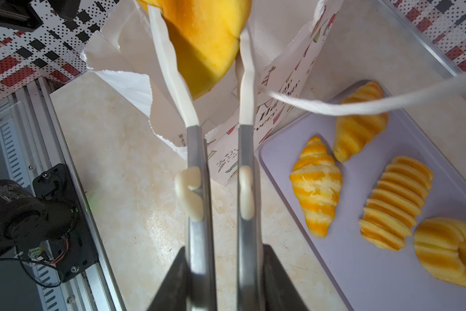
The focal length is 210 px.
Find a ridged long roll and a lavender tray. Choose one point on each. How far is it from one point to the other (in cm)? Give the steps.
Ridged long roll: at (396, 200), depth ~ 32.2 cm
Lavender tray: at (375, 283), depth ~ 32.8 cm
Difference across the image ~ 12.7 cm
Depth difference = 32.8 - 32.2 = 0.6 cm
Total distance = sqrt(difference across the image**2 + depth difference**2) = sqrt(12.7**2 + 0.6**2) = 12.7 cm
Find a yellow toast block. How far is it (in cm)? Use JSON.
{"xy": [191, 10], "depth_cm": 10.9}
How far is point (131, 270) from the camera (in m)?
0.37
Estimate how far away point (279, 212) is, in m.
0.37
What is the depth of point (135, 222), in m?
0.39
